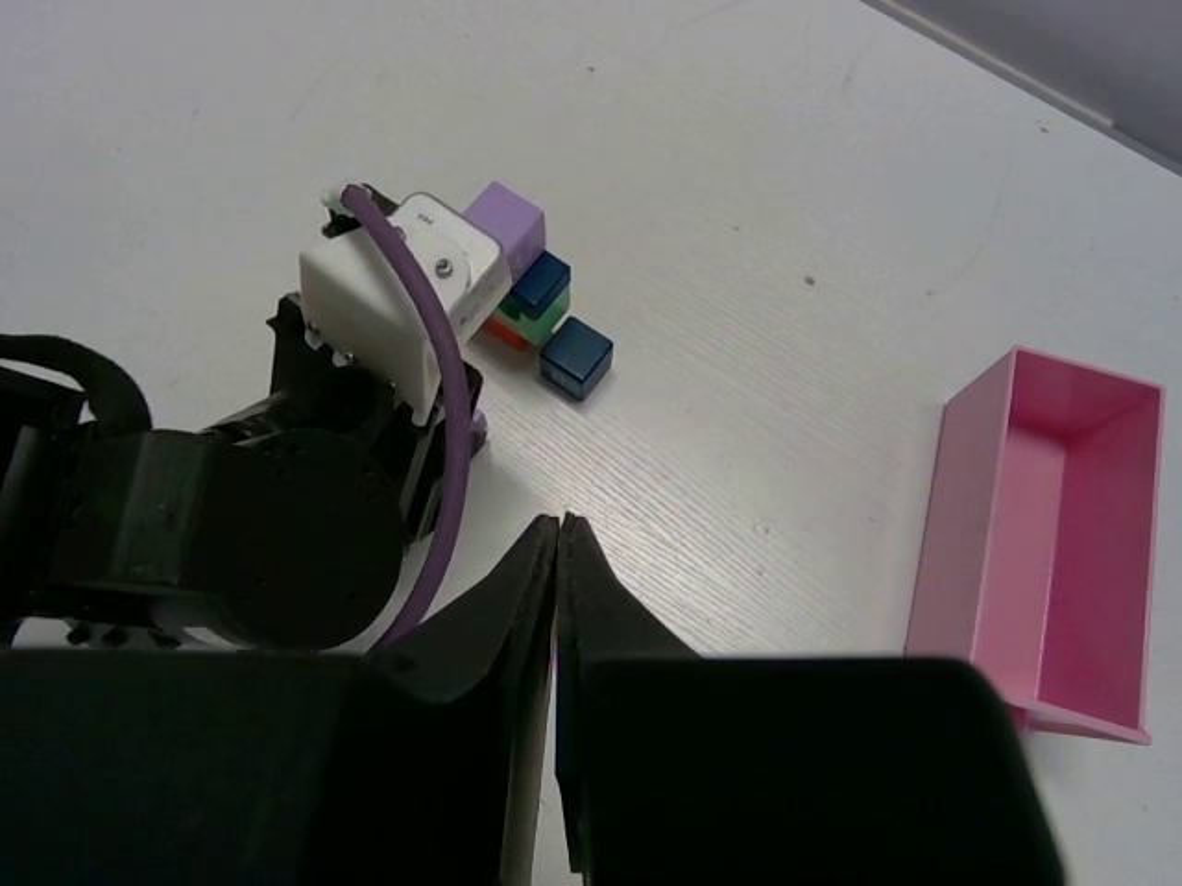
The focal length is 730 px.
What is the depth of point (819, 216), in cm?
45.2
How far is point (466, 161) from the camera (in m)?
0.46
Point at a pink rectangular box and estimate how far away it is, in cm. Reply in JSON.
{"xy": [1037, 563], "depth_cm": 38.5}
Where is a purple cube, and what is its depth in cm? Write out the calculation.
Pixel: (503, 213)
Edge pixels: (478, 195), (538, 255)
Span in pixels = √((538 - 478)² + (255 - 195)²) = 85 px
Actual span ≈ 3.8 cm
Depth = focal length · actual span / span in pixels = 730 · 3.8 / 85 = 32.6 cm
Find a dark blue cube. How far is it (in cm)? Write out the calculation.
Pixel: (547, 275)
Edge pixels: (513, 316), (562, 261)
Span in pixels = √((562 - 513)² + (316 - 261)²) = 74 px
Actual span ≈ 3.7 cm
Depth = focal length · actual span / span in pixels = 730 · 3.7 / 74 = 36.5 cm
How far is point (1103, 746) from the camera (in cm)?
35.9
